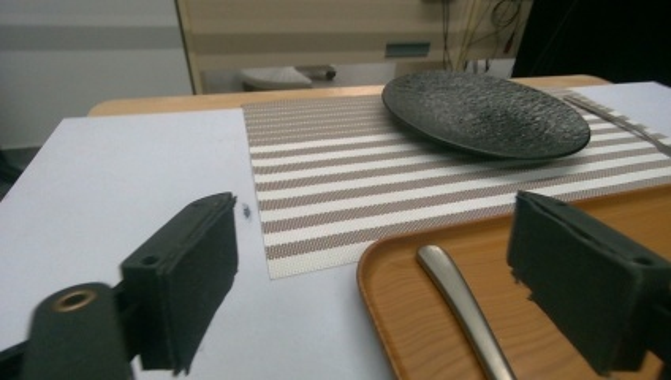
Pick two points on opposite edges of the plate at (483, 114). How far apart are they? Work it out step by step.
Actual span ≈ 20.1 cm
Opposite edges: (382, 94), (590, 136)
Apparent span = sqrt((590 - 382)^2 + (136 - 94)^2) = 212 px
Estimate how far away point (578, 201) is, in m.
0.25
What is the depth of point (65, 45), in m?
1.10
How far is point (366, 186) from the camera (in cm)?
27.2
